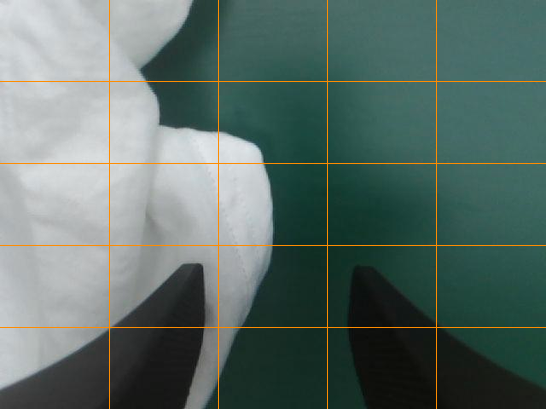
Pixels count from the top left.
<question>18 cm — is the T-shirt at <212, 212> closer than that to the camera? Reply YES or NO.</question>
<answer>YES.</answer>
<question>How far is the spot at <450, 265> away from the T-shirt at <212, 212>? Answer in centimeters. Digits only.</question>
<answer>8.7</answer>
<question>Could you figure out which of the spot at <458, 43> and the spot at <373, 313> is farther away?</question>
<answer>spot at <458, 43></answer>
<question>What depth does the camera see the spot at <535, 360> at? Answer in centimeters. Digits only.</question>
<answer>15.3</answer>
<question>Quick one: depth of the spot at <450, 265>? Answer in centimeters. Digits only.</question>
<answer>14.9</answer>
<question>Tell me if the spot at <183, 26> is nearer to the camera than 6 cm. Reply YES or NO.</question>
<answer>NO.</answer>
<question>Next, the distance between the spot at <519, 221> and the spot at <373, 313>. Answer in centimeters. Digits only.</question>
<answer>7.8</answer>
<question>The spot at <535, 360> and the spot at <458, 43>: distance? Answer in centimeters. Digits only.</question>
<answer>11.6</answer>
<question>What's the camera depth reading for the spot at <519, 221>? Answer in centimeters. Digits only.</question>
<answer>14.4</answer>
